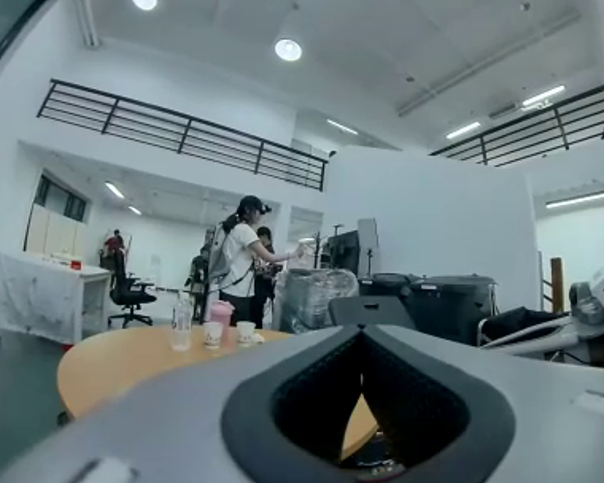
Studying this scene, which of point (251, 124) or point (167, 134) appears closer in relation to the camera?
point (167, 134)

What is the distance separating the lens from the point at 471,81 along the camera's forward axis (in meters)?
4.29

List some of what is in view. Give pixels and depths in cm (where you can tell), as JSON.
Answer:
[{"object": "bottle", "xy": [221, 315], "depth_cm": 98.9}, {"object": "table", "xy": [127, 363]}]

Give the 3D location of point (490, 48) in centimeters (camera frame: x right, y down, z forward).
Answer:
(397.0, -433.0, 321.2)

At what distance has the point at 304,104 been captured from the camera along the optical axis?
5.28 m

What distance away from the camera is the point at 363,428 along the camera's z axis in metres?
0.43

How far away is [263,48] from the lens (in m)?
4.67

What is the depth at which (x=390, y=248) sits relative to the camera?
10.131ft

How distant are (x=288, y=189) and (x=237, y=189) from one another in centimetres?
105.0

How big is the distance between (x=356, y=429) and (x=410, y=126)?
326.80 inches

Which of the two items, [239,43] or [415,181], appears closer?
[415,181]

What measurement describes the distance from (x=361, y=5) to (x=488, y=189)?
439.8 cm

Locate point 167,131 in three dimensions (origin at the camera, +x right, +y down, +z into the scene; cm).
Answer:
(-254.1, -191.5, 405.0)

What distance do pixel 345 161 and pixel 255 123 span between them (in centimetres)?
218.0

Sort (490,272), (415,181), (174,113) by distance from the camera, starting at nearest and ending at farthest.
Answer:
(490,272)
(415,181)
(174,113)

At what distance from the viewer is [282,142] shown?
5.24 metres

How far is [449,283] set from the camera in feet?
4.60

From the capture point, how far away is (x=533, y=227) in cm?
146.1
